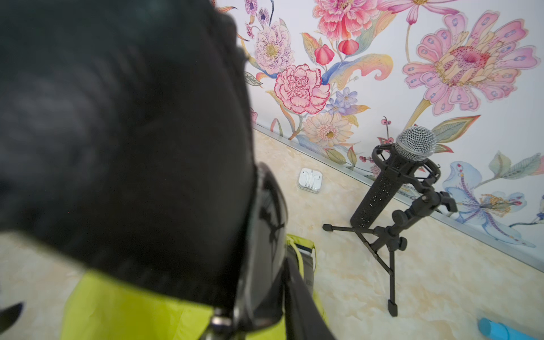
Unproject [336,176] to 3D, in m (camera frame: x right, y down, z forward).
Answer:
(0.192, 0.034, 0.518)

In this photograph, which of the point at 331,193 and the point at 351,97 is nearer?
the point at 351,97

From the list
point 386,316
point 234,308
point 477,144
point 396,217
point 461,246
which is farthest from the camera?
point 461,246

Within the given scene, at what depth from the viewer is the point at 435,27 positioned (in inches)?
12.00

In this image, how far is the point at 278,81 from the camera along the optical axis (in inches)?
20.53

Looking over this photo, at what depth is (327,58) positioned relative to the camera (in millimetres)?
420

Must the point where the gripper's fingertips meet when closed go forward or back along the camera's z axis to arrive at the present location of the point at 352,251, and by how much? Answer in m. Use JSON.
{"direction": "forward", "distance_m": 0.302}

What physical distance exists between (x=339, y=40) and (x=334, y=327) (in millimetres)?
497

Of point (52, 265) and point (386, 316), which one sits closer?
point (386, 316)

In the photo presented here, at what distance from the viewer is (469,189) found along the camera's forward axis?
41.4 centimetres

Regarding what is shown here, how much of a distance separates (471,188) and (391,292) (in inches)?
11.24

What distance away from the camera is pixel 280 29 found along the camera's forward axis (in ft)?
1.44

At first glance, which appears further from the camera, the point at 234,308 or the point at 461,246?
the point at 461,246

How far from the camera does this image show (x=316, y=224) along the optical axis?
43.2 centimetres

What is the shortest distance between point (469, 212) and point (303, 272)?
0.49 meters

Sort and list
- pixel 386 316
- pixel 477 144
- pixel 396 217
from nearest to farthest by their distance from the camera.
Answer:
pixel 396 217 → pixel 386 316 → pixel 477 144

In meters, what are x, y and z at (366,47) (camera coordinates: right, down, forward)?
(0.195, -0.210, 0.369)

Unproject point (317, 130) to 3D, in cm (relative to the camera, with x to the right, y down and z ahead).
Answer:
(14.7, -8.7, 54.2)

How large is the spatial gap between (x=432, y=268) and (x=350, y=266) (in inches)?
6.55

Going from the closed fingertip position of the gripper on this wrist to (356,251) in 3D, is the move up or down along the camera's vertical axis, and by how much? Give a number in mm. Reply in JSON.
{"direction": "down", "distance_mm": 122}

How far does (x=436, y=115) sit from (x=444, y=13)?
0.16m

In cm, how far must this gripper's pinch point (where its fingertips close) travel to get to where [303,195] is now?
39.7

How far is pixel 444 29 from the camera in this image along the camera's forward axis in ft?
0.99

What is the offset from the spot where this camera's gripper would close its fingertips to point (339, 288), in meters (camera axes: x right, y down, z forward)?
(0.138, 0.168, 0.259)

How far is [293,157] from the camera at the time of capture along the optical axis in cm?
55.6

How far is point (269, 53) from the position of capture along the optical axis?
0.49 m

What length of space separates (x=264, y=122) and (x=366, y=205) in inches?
15.42
